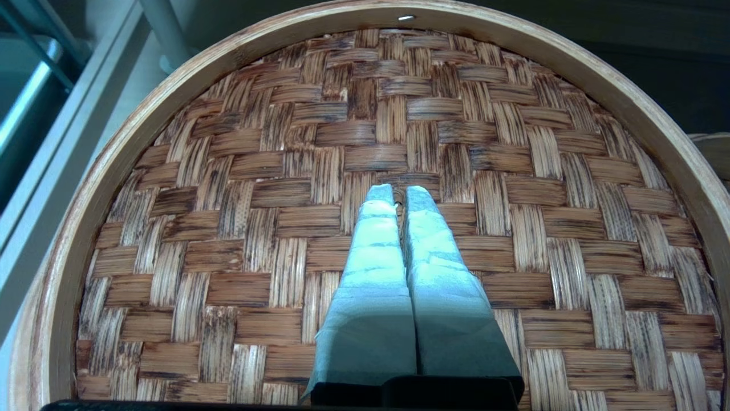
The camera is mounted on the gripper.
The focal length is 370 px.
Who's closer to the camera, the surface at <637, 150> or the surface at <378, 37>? The surface at <637, 150>.
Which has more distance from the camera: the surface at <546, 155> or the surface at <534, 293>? The surface at <546, 155>.
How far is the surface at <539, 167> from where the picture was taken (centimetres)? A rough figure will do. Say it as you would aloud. Fifteen centimetres.
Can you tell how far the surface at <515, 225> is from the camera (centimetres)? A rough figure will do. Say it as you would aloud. Fourteen centimetres.
